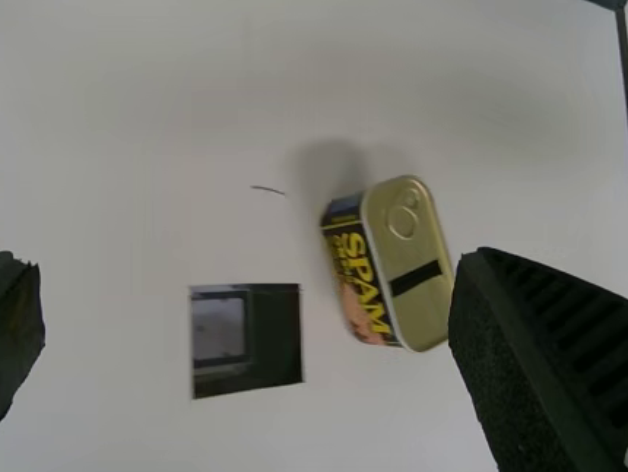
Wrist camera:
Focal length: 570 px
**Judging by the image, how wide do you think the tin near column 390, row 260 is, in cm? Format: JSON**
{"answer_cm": 6.9}

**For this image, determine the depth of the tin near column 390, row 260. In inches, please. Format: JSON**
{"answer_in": 12.5}

